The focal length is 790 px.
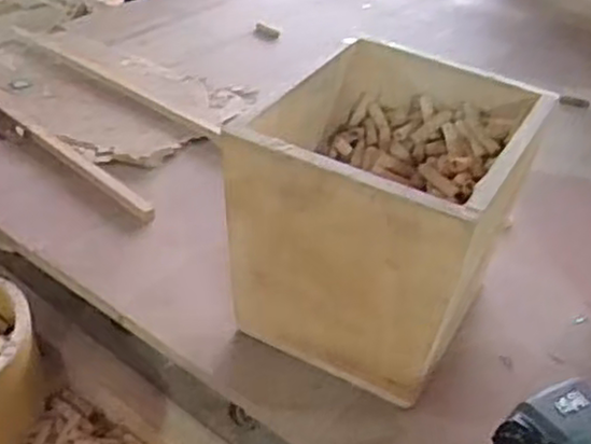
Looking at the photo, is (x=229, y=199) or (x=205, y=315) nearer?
(x=229, y=199)

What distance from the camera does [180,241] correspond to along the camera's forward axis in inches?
35.62

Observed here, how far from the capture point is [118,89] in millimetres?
1189

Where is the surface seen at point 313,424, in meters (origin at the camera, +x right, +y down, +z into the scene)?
(0.017, 0.185, 0.721)

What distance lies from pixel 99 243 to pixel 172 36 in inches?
22.75

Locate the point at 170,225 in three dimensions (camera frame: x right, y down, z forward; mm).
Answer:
(-146, 4, 924)

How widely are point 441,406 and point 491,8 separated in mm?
1114

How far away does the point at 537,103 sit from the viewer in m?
0.757

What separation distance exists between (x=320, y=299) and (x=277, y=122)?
16.1cm

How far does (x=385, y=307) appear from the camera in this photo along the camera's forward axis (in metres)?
0.669

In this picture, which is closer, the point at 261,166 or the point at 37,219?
the point at 261,166

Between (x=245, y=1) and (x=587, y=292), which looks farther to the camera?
(x=245, y=1)

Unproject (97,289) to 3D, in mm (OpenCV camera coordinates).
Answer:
(-216, 73, 863)

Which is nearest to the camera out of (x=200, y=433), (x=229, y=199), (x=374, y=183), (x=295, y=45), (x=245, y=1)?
(x=374, y=183)

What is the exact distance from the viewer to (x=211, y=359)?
75.9cm

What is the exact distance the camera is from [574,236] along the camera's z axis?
100.7cm

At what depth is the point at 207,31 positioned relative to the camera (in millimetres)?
1404

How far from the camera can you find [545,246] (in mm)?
990

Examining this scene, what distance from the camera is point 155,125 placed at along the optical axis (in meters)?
1.108

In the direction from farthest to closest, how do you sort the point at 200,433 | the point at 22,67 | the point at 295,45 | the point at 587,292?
the point at 295,45
the point at 22,67
the point at 587,292
the point at 200,433

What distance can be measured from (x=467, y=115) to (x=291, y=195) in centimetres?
24.7

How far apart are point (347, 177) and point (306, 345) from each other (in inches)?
7.91
